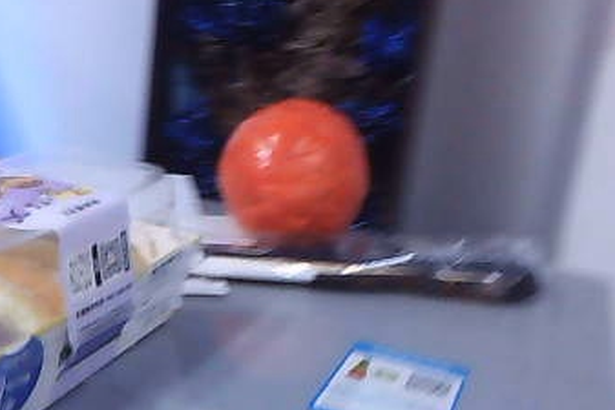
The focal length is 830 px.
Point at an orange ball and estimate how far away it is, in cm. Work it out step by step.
Location: (294, 164)
Edge pixels: (218, 168), (367, 168)
Size in pixels = 367 − 218 = 149 px
Real size ≈ 7.6 cm
Distance from the camera = focal length × real size ÷ size in pixels = 830 × 7.6 ÷ 149 = 42.3 cm
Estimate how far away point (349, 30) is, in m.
0.655
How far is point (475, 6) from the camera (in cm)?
70.9
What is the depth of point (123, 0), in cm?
80.4
